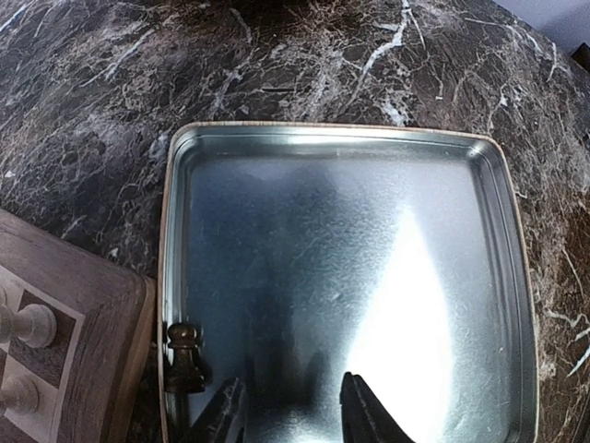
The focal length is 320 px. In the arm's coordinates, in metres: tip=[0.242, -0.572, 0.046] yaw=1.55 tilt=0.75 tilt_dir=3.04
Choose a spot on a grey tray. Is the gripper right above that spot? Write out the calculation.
Grey tray: at (328, 251)
Going straight down, the gripper lands at: (289, 378)
Error right in the image: about 0.018 m
Error up in the image: about 0.052 m
Image right, in the arm's axes = (cos(yaw), sin(yaw)) = (cos(1.55), sin(1.55)) = (0.021, 1.000)
Image up, in the arm's axes = (-sin(yaw), cos(yaw)) = (-1.000, 0.021)
Move = error right * image right + error up * image up = 0.018 * (0.021, 1.000) + 0.052 * (-1.000, 0.021) = (-0.052, 0.019) m
Target = tip + move = (0.242, -0.572) + (-0.052, 0.019) = (0.190, -0.553) m
Length of the move = sqrt((-0.052)^2 + 0.019^2) = 0.055 m
Lined up (within 0.02 m)? 0.055 >= 0.02, so no
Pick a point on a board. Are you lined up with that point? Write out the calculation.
Board: at (85, 376)
Going straight down, the gripper lands at: (289, 378)
Error right in the image: about -0.076 m
Error up in the image: about -0.002 m
Image right, in the arm's axes = (cos(yaw), sin(yaw)) = (cos(1.55), sin(1.55)) = (0.021, 1.000)
Image up, in the arm's axes = (-sin(yaw), cos(yaw)) = (-1.000, 0.021)
Move = error right * image right + error up * image up = -0.076 * (0.021, 1.000) + (-0.002) * (-1.000, 0.021) = (0.000, -0.076) m
Target = tip + move = (0.242, -0.572) + (0.000, -0.076) = (0.242, -0.648) m
Length of the move = sqrt(0.000^2 + (-0.076)^2) = 0.076 m
Lined up (within 0.02 m)? 0.076 >= 0.02, so no
